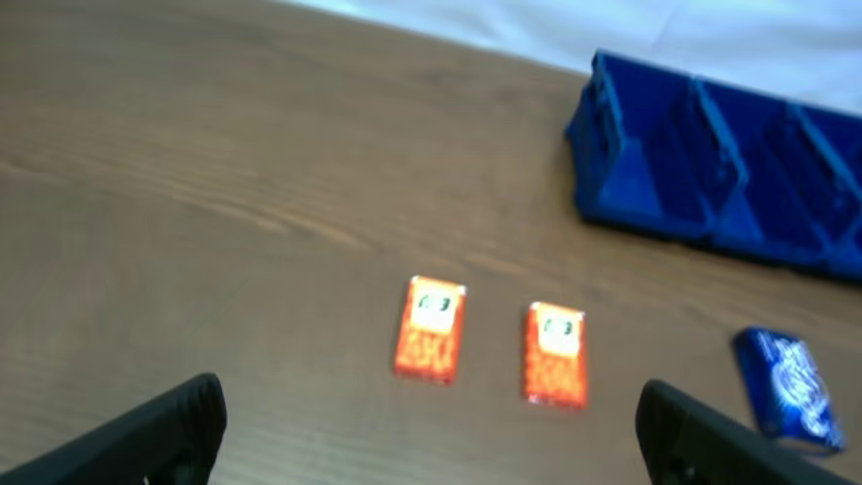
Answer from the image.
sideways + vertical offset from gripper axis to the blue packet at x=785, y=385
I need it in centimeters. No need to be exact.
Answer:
right by 22cm / down by 13cm
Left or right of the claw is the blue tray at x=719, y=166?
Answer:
right
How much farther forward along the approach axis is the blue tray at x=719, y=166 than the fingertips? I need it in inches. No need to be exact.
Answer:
about 11in
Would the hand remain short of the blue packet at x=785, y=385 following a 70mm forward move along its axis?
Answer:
yep
